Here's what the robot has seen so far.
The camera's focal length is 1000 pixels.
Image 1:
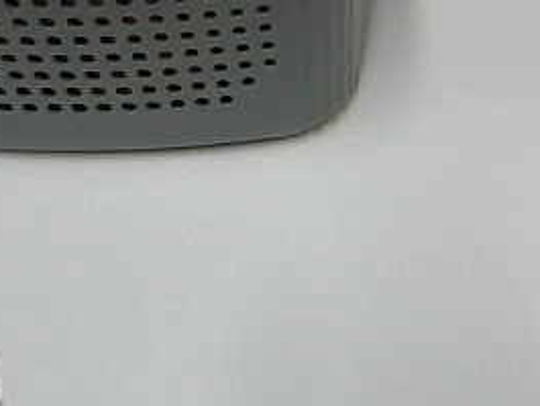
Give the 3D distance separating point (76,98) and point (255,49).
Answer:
78 mm
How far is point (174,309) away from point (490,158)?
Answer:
154 mm
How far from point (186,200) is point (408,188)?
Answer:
97 mm
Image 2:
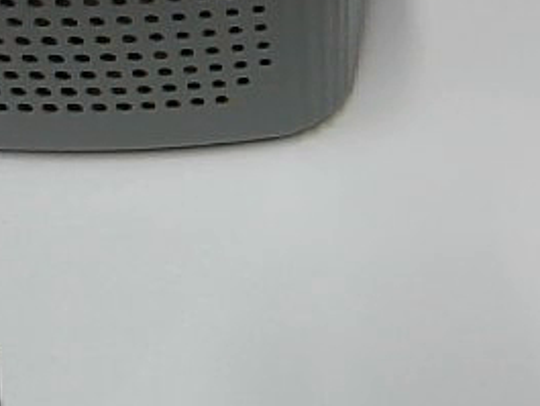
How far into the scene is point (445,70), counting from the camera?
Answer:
481 mm
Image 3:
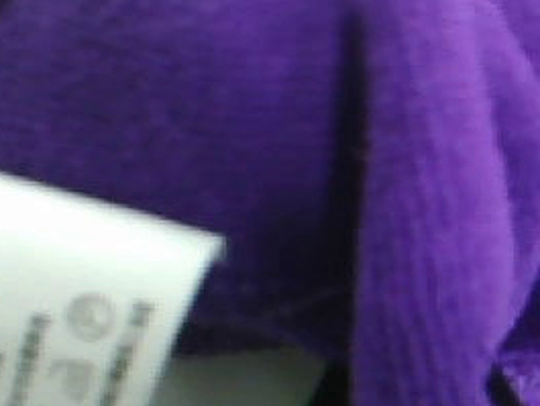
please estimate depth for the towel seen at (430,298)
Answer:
86 mm
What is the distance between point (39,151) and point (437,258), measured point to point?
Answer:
39 mm
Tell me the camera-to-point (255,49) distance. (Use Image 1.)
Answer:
405 mm
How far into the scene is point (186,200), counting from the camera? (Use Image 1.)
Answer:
447 mm
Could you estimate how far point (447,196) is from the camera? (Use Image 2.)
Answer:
437 mm
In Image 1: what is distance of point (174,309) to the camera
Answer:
415 mm
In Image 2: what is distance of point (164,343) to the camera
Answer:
406 mm
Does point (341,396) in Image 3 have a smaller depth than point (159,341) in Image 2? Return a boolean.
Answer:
True
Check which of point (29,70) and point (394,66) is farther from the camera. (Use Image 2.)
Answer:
Point (394,66)
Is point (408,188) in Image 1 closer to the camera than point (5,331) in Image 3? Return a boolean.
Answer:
False
